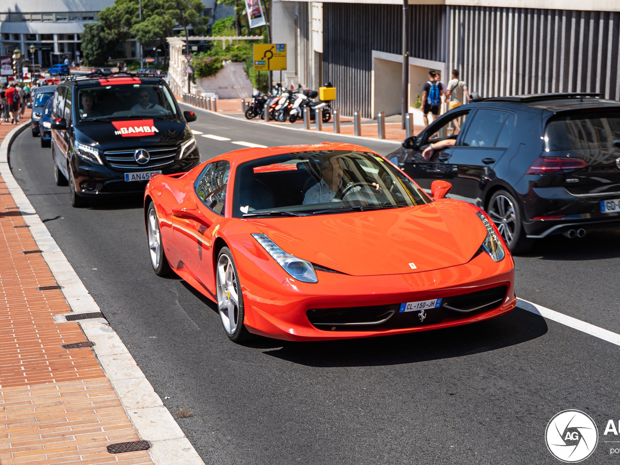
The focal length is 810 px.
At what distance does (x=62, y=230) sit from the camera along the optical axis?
434 inches

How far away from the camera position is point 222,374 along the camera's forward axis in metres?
5.33

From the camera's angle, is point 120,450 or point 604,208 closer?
point 120,450

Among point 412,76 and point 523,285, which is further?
point 412,76

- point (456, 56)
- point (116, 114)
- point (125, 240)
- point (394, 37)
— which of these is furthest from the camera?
point (394, 37)

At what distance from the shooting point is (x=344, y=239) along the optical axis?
219 inches

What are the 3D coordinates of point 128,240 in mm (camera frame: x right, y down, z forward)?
(-2275, 106, 10169)

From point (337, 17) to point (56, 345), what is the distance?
126 feet

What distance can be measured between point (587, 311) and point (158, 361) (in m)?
3.30

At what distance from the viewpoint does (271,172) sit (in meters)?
6.47

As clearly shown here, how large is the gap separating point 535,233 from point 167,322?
372 centimetres

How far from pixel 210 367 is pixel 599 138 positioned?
4.67 m

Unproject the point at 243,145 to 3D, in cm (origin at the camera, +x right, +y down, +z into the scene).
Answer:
(-199, -259, 2424)

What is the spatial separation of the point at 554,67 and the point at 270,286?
20.3 m

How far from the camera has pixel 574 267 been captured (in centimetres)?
773

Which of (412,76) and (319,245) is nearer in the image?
(319,245)

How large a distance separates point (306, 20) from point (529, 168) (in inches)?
1793

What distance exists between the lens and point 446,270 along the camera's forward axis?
5.30 m

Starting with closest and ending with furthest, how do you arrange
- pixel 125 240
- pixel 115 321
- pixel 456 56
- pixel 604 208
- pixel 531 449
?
pixel 531 449, pixel 115 321, pixel 604 208, pixel 125 240, pixel 456 56

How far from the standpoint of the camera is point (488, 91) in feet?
90.0

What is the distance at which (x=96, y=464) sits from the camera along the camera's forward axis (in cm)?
405

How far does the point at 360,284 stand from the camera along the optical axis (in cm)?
514

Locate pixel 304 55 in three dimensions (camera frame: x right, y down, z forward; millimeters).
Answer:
(-355, -11516, 52520)
